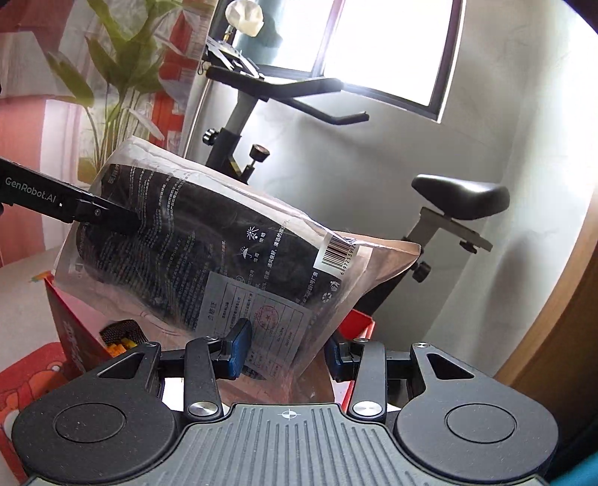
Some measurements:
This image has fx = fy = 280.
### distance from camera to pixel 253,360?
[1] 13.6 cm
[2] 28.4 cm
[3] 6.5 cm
1

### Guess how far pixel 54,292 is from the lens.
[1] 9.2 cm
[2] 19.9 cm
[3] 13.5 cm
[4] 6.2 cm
2

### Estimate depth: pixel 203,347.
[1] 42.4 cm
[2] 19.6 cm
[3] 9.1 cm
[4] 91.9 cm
3

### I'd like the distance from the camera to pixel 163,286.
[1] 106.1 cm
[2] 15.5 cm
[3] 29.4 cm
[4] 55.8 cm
2

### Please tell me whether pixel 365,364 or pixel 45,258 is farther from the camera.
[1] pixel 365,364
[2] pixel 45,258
2

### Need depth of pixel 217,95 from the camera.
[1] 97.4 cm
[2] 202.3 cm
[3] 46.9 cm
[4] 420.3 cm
1

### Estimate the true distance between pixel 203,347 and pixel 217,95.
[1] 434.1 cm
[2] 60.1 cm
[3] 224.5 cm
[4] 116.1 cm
4

